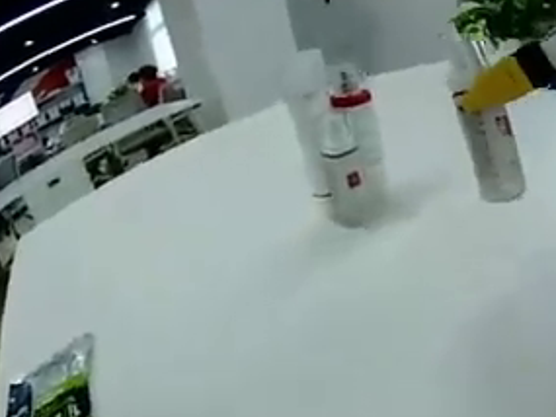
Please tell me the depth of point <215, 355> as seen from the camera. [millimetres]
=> Looks like 306 millimetres.
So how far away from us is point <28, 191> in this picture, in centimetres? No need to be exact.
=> Roughly 202 centimetres.
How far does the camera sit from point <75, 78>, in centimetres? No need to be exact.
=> Roughly 548 centimetres from the viewpoint.
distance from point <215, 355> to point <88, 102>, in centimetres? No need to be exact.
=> Close to 630 centimetres.
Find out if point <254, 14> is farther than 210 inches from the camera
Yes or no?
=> no
